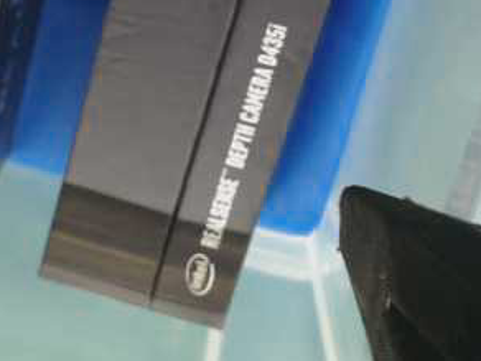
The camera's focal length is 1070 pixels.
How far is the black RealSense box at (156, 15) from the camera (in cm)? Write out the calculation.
True span ≈ 3.0 cm
Edge pixels: (112, 2), (225, 35)
Apparent span = sqrt((225 - 112)^2 + (35 - 2)^2) = 118 px
Distance from the camera = focal length * true span / apparent span = 1070 * 3.0 / 118 = 27.2 cm
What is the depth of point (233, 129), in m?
0.28
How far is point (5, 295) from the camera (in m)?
0.31
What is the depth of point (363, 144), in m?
0.34
